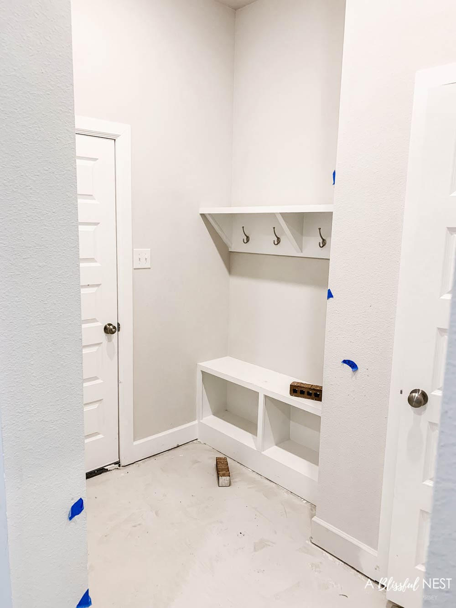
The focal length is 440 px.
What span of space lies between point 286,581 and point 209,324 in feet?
5.32

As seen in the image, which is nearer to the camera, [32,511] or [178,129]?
[32,511]

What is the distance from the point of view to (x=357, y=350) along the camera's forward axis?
1.84 metres

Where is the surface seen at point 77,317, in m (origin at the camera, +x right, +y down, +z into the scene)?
(-0.36, 0.03, 1.06)

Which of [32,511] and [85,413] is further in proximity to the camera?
[85,413]

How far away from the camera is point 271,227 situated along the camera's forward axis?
273 centimetres

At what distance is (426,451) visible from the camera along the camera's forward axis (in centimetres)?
161

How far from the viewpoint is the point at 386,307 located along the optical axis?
5.66ft

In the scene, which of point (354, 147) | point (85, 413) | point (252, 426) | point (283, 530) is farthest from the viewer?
point (252, 426)

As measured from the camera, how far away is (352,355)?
1866 mm

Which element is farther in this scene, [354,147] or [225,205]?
[225,205]

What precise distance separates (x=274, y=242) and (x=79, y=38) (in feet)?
4.84

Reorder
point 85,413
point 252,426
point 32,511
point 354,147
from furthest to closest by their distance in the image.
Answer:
point 252,426
point 85,413
point 354,147
point 32,511

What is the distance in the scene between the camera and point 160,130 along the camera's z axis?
2.59m

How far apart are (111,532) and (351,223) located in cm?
181

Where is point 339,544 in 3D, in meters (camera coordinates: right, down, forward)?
(0.50, 1.07, 1.97)

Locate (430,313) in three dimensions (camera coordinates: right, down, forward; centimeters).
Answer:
(71, 3, 156)

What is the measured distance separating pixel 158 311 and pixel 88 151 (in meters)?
1.00

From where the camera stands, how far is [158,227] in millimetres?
2660

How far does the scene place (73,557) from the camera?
3.67 feet

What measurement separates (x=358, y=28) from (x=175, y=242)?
4.95ft

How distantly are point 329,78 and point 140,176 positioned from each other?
1.16m

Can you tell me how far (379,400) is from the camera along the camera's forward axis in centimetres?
178
